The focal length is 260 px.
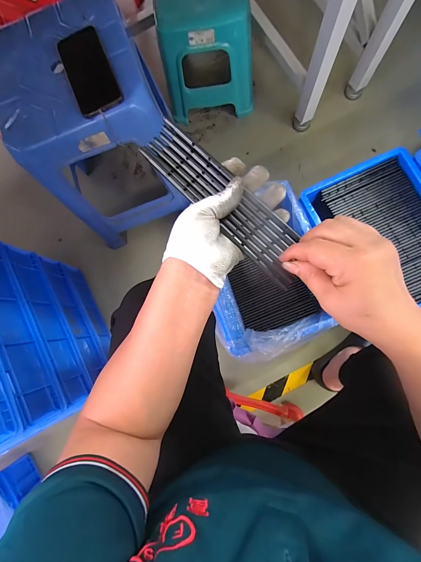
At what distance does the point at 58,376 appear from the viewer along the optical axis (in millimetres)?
522

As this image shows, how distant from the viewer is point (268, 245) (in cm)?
28.8

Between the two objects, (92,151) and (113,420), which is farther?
(92,151)

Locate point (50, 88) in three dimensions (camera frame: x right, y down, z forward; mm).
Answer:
(-283, -338, 453)

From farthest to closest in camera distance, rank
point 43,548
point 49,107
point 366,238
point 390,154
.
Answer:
point 390,154, point 49,107, point 366,238, point 43,548

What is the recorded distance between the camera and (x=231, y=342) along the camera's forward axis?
670 millimetres

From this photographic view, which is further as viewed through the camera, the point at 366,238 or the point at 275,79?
the point at 275,79

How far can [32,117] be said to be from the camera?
0.449 meters

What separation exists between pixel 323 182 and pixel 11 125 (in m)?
0.717

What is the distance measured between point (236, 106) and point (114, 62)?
20.07 inches

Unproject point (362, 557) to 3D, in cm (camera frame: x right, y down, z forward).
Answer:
(10.5, 19.0, 17.8)

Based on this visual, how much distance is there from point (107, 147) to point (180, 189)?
12.07 inches

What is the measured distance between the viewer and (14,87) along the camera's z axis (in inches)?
18.19

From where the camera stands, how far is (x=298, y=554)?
0.169 m

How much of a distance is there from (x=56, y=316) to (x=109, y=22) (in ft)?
1.936

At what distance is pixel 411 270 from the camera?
0.671 m

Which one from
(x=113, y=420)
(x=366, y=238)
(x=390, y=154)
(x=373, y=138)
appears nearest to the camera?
(x=366, y=238)

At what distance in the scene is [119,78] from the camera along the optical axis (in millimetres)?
434

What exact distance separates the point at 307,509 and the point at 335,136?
975 mm

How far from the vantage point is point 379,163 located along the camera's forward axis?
720 mm

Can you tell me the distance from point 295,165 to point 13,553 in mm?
950

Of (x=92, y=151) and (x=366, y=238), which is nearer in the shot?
(x=366, y=238)

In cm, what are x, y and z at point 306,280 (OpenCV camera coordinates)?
(9.5, 0.0, 25.6)
